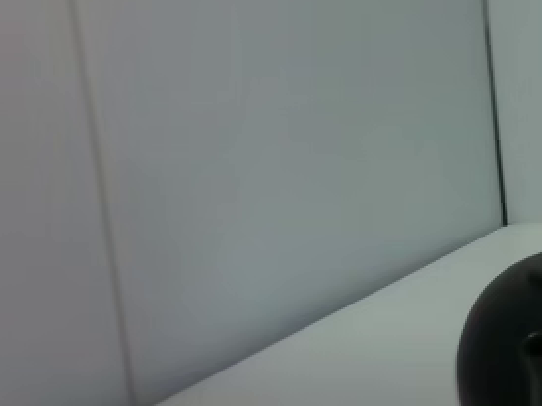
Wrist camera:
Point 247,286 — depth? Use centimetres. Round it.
Maybe 70 centimetres.
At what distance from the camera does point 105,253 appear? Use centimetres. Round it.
Its depth is about 62 centimetres.
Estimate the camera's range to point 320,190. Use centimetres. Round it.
That's 75 centimetres.
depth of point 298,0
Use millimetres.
Somewhere near 731 millimetres.
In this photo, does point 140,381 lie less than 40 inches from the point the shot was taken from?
yes
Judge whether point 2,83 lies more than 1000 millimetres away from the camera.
no
